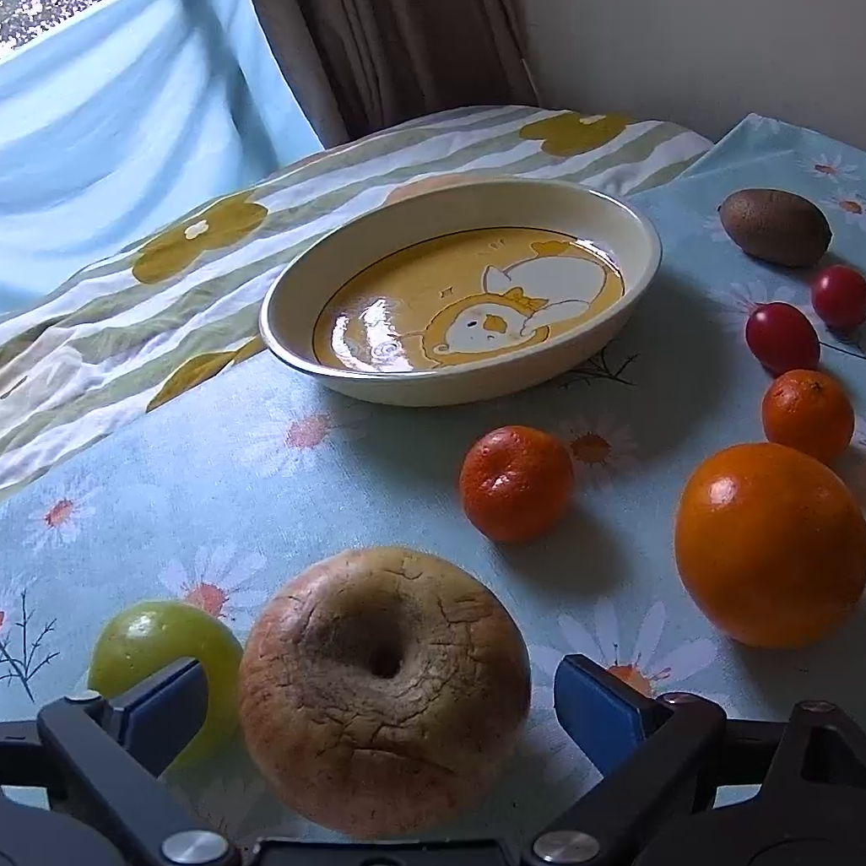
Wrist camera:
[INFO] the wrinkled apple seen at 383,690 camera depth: 12.9 cm.
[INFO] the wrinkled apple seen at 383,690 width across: 6.3 cm.
